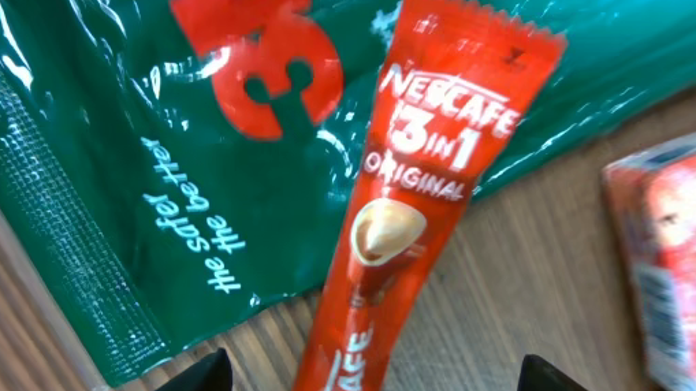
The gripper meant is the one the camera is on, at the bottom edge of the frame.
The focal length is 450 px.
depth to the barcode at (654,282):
4.8 in
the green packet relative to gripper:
Left by 1.9 in, up by 2.2 in, forward by 1.1 in
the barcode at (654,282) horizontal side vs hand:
Right
